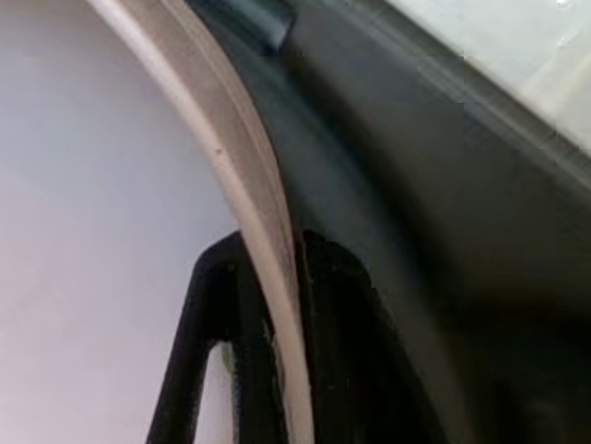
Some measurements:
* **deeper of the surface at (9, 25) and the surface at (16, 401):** the surface at (16, 401)
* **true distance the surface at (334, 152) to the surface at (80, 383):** 6 cm
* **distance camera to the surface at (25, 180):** 14 cm
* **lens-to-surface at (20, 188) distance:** 14 cm
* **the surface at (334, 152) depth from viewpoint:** 14 cm
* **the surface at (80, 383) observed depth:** 15 cm
